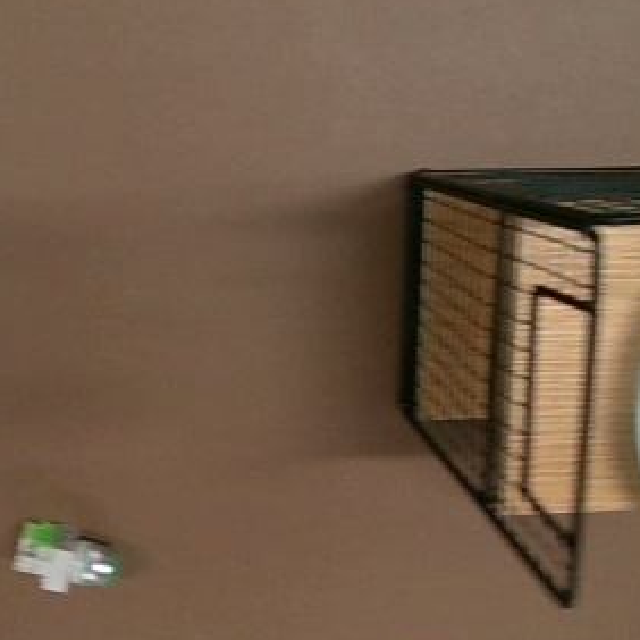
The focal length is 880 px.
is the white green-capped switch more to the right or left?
left
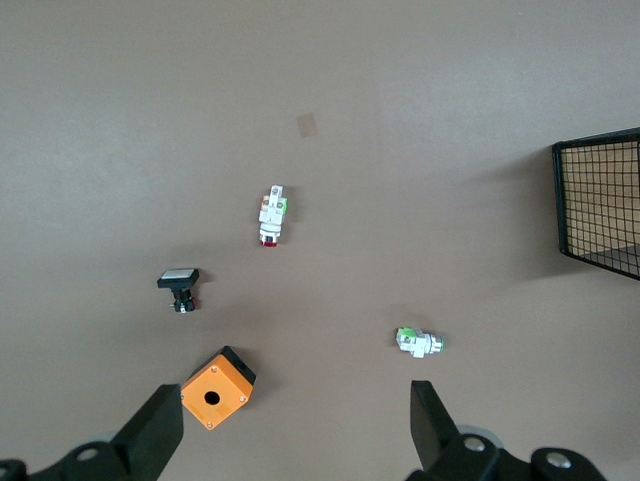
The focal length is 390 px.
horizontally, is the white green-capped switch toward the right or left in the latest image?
right
